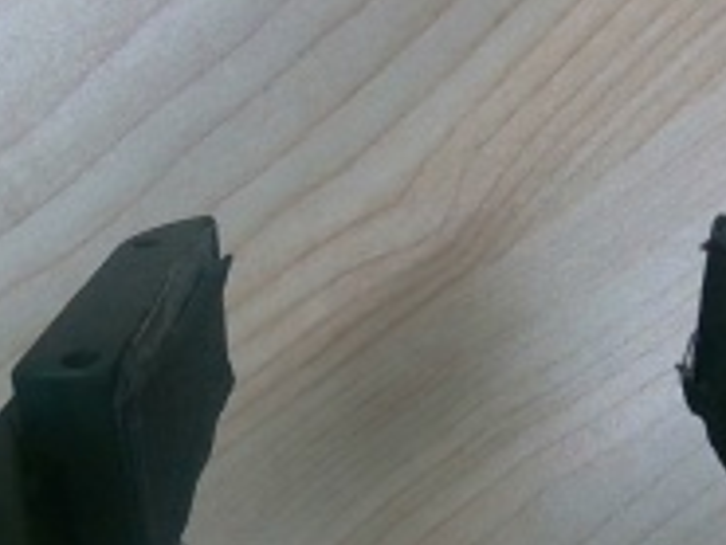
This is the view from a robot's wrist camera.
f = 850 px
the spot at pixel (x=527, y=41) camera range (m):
0.15
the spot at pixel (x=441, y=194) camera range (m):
0.15
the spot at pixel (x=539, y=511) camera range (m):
0.15
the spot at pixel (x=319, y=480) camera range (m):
0.15
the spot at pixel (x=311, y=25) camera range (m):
0.15
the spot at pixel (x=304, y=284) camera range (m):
0.15
